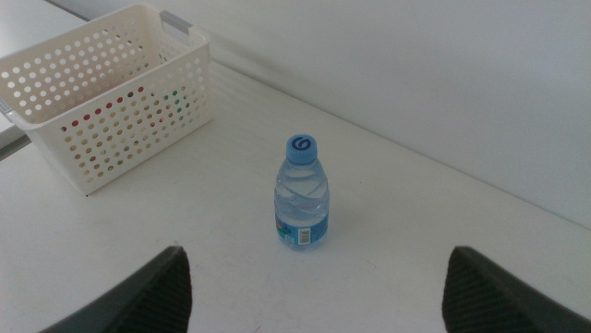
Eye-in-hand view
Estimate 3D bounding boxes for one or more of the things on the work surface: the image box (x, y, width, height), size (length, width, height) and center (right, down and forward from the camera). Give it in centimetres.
1. clear plastic water bottle: [274, 134, 56, 117]; [5.6, 3.9, 16.7]; [0.7, 4.4, 46.9] cm

